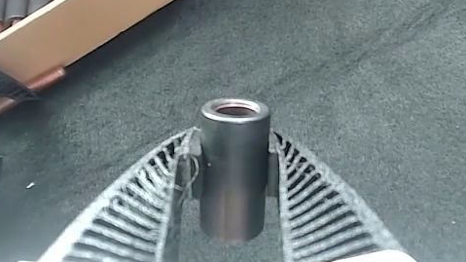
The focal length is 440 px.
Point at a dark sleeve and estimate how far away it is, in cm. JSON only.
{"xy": [233, 172], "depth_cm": 12.1}
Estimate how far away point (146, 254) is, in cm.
8.4
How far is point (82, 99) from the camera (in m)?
0.27
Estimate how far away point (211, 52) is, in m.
0.26
